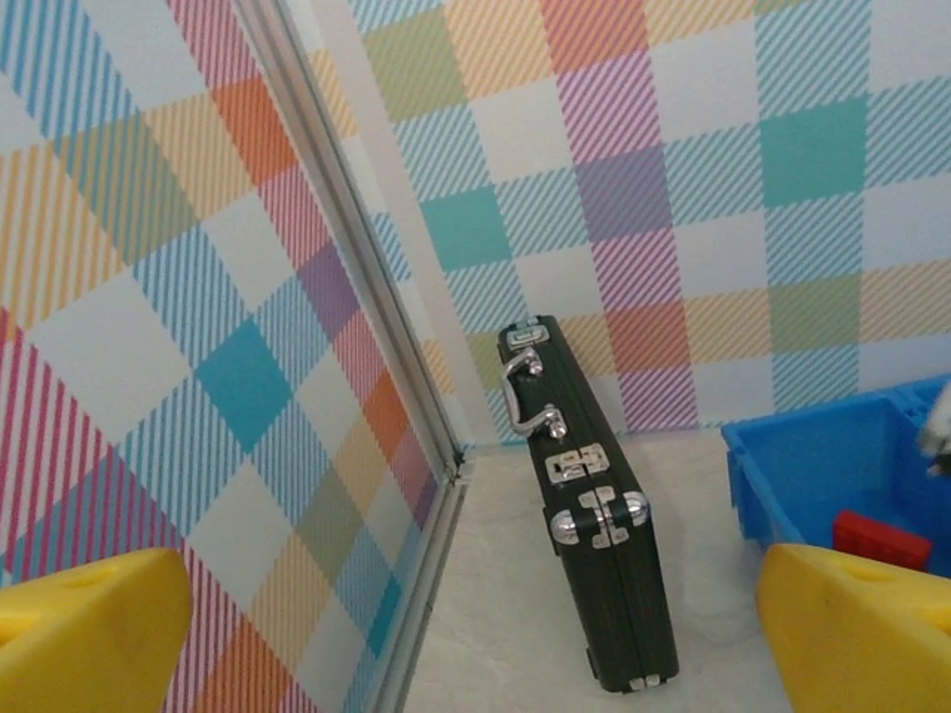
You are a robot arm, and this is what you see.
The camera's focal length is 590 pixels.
(1) camera to the black case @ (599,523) distance pls
A rough figure will do. Use a full sentence.
Solution: The z-distance from the camera to the black case is 14 inches.
(2) Is the gripper more to the left than the black case is? (Y/N)
Solution: Y
